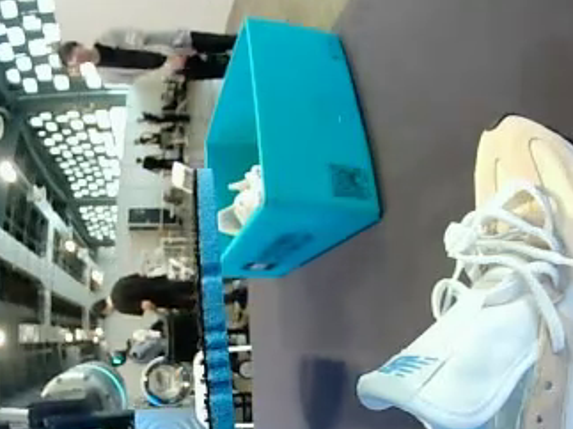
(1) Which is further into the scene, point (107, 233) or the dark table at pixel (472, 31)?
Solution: point (107, 233)
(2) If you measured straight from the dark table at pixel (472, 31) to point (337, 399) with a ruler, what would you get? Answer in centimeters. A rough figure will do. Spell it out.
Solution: forty-eight centimetres
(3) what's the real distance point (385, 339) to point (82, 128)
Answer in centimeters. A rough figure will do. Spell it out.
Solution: eight hundred ten centimetres
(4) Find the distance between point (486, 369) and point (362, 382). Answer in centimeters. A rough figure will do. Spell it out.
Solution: five centimetres
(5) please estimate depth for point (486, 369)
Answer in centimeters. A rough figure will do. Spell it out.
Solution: twelve centimetres
